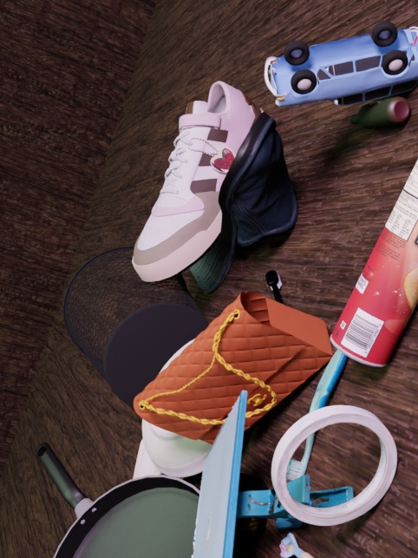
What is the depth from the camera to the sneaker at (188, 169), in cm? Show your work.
Edges: (226, 83), (157, 281)
Physical span across the view ≈ 27.2 cm
Span in pixels = √((226 - 157)² + (281 - 83)²) = 210 px
Focal length ≈ 800 px
Distance from the camera = focal length · physical span / span in pixels = 800 · 27.2 / 210 = 103.6 cm
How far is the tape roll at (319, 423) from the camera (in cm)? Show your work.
Edges: (271, 463), (397, 463)
Physical span across the view ≈ 9.1 cm
Span in pixels = 397 - 271 = 126 px
Distance from the camera = focal length · physical span / span in pixels = 800 · 9.1 / 126 = 57.8 cm
